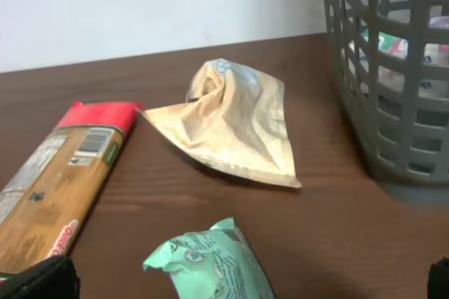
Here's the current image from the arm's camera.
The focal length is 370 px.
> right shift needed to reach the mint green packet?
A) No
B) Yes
A
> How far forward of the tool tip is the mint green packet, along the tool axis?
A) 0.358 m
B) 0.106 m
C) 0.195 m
B
